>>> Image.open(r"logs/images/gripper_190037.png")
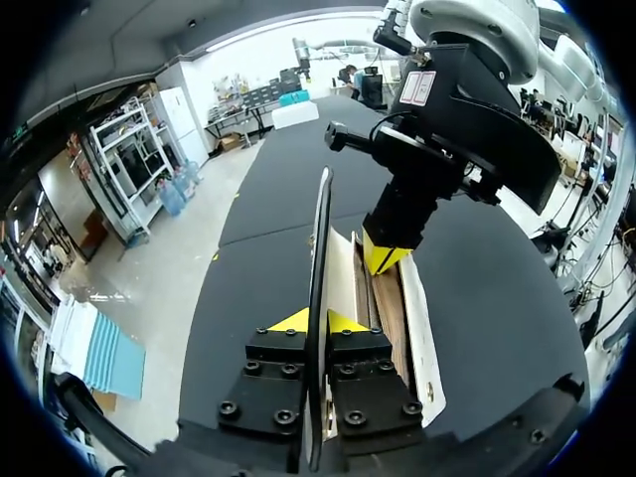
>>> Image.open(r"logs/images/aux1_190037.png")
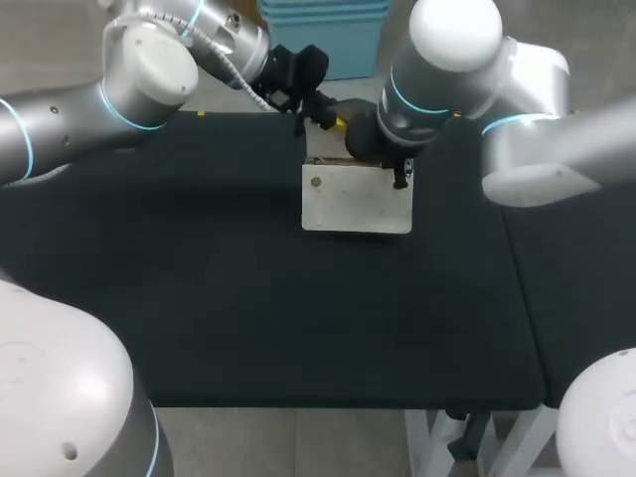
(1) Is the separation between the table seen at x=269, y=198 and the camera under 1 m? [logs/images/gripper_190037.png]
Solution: Yes
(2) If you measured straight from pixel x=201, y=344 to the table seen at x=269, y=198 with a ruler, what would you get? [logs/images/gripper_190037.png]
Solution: Roughly 0.432 m.
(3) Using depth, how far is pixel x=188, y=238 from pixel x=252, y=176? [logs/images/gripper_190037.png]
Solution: Approximately 1.817 m.
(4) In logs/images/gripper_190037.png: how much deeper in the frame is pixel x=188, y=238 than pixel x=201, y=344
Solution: Close to 1.777 m.
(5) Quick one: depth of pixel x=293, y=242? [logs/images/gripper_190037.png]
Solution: Estimated at 0.435 m.
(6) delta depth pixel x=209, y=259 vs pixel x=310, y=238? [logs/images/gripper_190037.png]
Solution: Depth difference is 1.283 m.
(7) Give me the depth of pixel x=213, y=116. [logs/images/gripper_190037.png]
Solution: I'd say 4.113 m.
